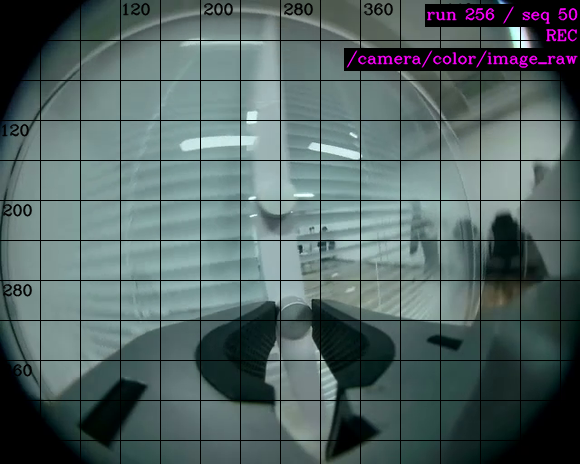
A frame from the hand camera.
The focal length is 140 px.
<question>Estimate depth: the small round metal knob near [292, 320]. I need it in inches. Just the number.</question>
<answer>4.1</answer>
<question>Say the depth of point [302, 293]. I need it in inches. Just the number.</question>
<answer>4.5</answer>
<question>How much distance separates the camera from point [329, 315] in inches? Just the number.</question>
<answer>3.2</answer>
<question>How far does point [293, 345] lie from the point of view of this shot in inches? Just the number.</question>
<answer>4.3</answer>
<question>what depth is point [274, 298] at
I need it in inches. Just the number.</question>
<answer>4.3</answer>
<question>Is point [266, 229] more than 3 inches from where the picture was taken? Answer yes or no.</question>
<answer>yes</answer>
